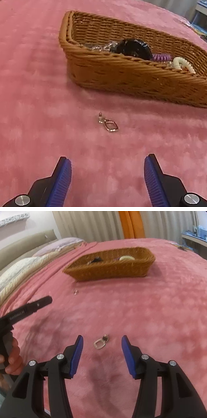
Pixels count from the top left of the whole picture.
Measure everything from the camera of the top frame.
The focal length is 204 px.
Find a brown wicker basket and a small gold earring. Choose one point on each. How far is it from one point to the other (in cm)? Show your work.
Brown wicker basket: at (109, 70), depth ≈ 22.9 cm
Small gold earring: at (109, 123), depth ≈ 22.0 cm
Offset across the image ≈ 5.9 cm
Depth offset = 22.9 - 22.0 = 0.9 cm
Distance = sqrt(offset across the image^2 + depth offset^2) = sqrt(5.9^2 + 0.9^2) = 6.0 cm
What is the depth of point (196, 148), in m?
0.228
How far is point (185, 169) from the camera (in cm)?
19.7
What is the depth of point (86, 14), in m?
0.339
